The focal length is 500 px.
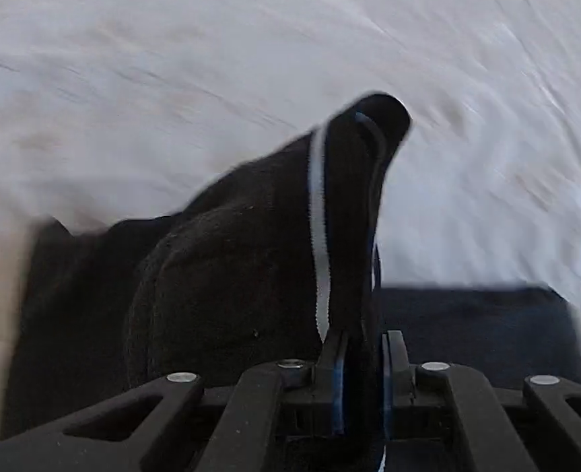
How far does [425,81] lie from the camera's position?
425 millimetres

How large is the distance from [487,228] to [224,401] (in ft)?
0.961

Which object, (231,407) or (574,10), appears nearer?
(231,407)

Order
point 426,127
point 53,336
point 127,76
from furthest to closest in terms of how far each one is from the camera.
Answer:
point 127,76
point 426,127
point 53,336

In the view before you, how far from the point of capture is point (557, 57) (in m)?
0.445

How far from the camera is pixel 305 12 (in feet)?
1.616

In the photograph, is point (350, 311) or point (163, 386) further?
point (350, 311)

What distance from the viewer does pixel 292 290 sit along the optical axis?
0.160 meters

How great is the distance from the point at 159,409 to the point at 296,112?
35.0 cm

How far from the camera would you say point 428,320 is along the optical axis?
0.302m

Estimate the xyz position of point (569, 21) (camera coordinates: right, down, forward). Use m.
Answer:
(0.322, -0.258, 0.486)

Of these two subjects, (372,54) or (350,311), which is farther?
(372,54)

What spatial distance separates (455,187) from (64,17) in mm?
490

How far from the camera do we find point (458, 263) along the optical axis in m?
0.329

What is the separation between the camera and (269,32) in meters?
0.472

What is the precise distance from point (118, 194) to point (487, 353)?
0.286m

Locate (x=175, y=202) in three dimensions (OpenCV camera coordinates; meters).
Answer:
(-0.085, -0.024, 0.363)

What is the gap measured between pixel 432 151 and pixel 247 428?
1.105 feet

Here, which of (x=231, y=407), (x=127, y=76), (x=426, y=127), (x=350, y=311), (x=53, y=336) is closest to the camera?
(x=231, y=407)

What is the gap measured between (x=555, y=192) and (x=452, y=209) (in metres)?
0.090

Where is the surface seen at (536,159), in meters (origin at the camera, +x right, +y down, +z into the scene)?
(0.198, -0.063, 0.369)

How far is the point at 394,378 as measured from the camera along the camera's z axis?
10.7 cm

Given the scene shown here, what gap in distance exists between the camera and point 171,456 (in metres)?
0.078
